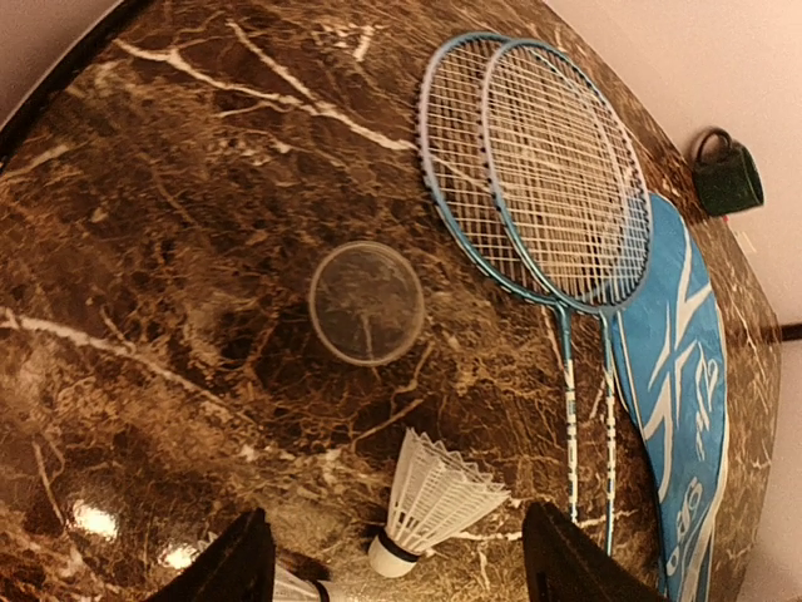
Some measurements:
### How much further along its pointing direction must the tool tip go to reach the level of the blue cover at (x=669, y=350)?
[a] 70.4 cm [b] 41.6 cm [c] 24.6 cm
[c] 24.6 cm

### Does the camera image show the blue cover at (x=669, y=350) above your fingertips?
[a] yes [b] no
[a] yes

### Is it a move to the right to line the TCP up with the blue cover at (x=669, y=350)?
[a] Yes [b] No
[a] Yes

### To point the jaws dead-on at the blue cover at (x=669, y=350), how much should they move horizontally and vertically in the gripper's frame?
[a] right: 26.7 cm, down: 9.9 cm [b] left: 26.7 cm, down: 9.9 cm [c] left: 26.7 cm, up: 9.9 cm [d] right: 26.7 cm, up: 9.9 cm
[a] right: 26.7 cm, down: 9.9 cm

